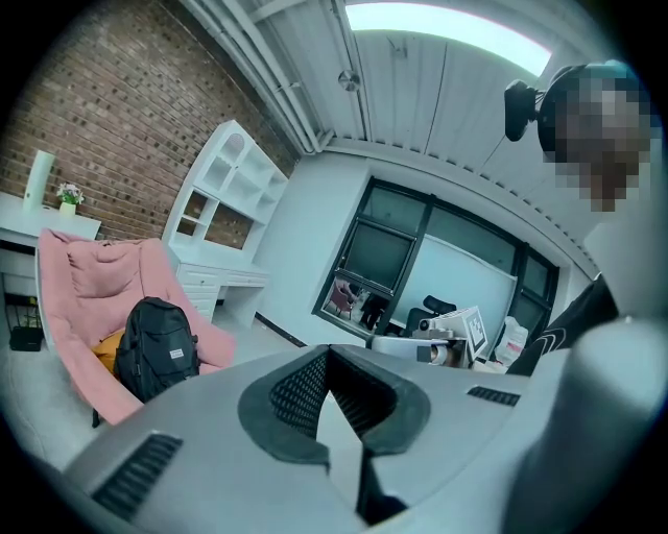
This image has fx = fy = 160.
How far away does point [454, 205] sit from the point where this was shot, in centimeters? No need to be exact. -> around 186 cm
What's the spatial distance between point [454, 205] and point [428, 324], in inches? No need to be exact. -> around 99 in
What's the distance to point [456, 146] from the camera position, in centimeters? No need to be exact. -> around 123 cm
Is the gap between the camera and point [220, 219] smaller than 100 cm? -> no
